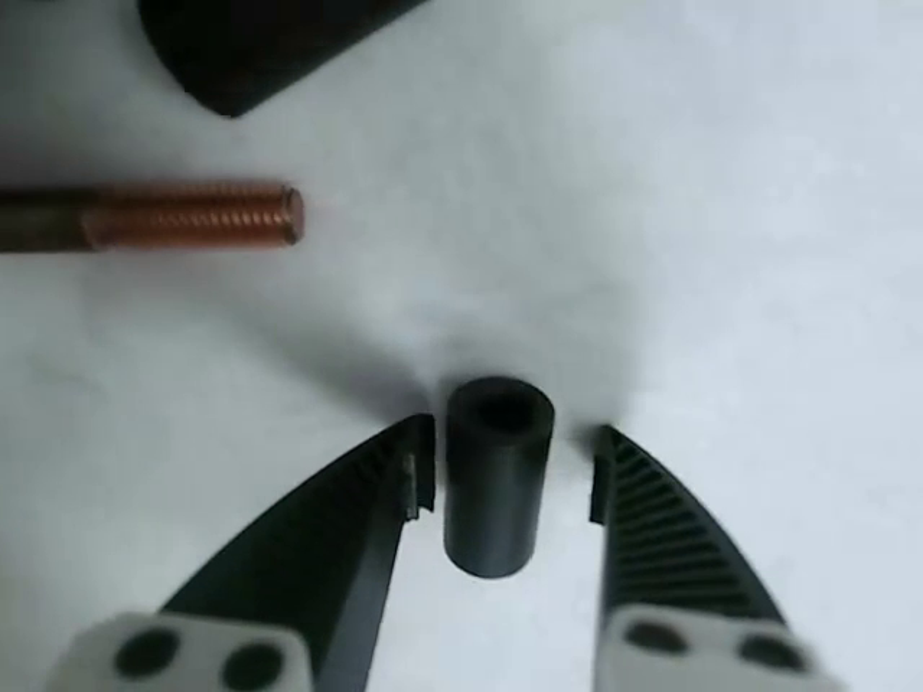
* **3D dist the black sleeve at [499, 476] to the copper bolt at [189, 218] (centimeters):** 6
* **width of the black sleeve in scene (centimeters):** 2
* **the copper bolt camera distance (centimeters):** 9
* **distance camera to the black sleeve (centimeters):** 11
